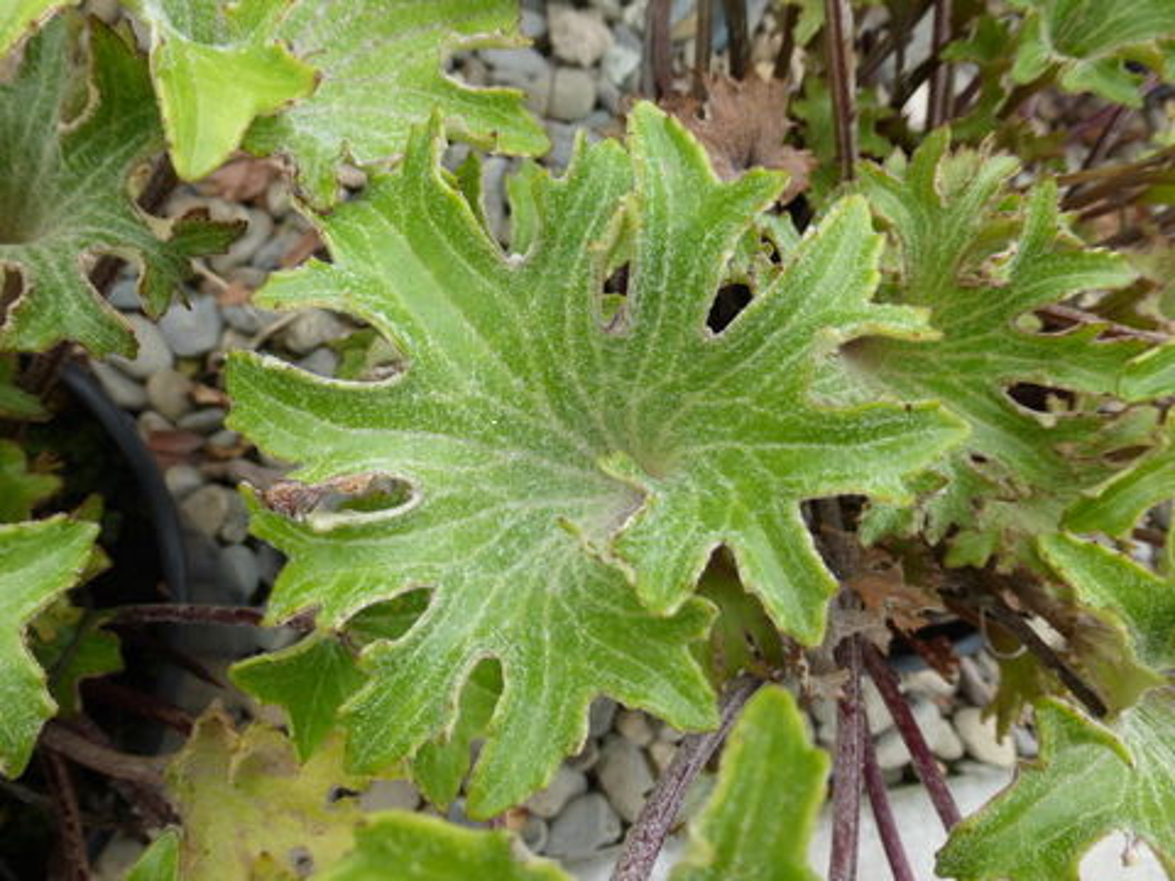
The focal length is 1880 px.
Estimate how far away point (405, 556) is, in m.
0.375
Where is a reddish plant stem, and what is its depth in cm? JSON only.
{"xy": [199, 615], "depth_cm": 45.0}
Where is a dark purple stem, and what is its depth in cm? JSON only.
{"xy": [911, 737], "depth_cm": 46.2}
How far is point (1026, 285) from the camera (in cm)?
42.3
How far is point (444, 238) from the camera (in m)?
0.381
